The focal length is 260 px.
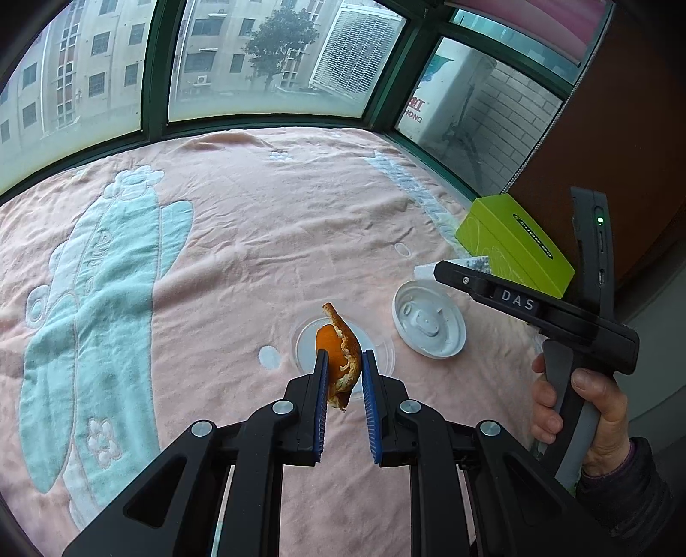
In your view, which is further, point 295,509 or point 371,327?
point 371,327

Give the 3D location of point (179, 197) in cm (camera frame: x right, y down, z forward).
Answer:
(-21.2, -12.2, 28.0)

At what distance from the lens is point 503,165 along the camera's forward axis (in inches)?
36.02

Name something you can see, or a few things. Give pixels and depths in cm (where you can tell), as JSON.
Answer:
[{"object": "foam chunk", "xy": [472, 264]}, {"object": "curled orange peel", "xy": [338, 355], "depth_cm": 12.1}, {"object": "white lid", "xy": [428, 325], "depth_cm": 27.4}, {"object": "clear plastic lid", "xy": [382, 351]}, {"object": "blanket", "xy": [257, 235], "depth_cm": 28.4}]

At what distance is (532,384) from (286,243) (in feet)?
1.23

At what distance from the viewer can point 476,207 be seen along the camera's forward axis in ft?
1.22

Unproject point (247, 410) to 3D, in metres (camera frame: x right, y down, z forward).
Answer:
(-0.071, 0.089, 0.176)

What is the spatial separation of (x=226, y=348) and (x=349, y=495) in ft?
0.51

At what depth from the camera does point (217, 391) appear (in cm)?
17.7

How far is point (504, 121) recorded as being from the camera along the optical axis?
812 millimetres

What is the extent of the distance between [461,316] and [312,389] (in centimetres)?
24.6

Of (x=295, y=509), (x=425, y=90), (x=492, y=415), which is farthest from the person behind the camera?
(x=425, y=90)

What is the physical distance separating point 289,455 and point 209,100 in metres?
0.60

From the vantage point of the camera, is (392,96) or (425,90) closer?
(392,96)

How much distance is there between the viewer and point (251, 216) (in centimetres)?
29.9

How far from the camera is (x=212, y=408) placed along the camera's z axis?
167 mm

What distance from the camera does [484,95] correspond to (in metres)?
0.80

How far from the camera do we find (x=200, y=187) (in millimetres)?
303
